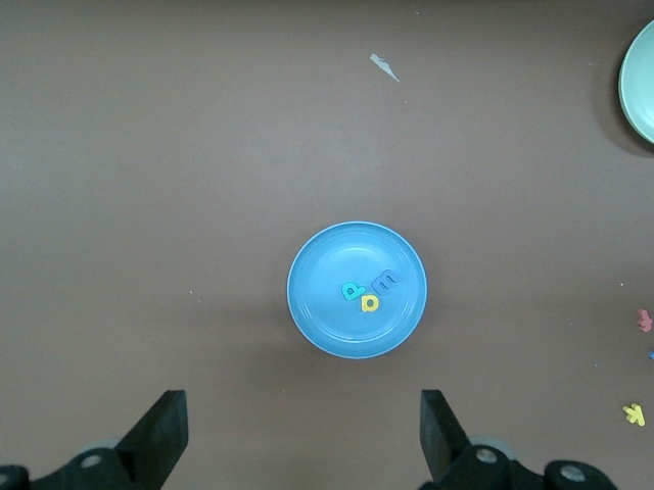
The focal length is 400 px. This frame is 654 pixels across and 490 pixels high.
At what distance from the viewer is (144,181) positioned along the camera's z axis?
56.8 centimetres

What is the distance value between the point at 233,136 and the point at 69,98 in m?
0.238

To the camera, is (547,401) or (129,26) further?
(547,401)

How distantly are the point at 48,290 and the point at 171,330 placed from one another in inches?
7.46

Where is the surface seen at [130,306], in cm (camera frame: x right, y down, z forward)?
(-29.5, 8.5, 58.2)

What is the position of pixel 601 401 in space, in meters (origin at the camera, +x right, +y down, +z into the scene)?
(0.415, 0.233, 0.600)

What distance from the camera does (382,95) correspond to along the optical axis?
56.1cm

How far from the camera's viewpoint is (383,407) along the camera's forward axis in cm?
59.7

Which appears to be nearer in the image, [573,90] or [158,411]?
[158,411]

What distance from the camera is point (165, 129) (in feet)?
1.844

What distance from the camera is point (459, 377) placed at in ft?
1.950

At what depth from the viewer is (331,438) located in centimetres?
60.0

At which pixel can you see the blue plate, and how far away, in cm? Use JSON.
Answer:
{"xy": [327, 276], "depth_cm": 57.5}

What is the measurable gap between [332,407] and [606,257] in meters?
0.466

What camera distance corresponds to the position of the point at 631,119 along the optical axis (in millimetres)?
541

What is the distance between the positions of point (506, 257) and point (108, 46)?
2.117ft

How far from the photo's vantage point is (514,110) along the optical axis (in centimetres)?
56.4

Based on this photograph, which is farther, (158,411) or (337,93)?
(337,93)
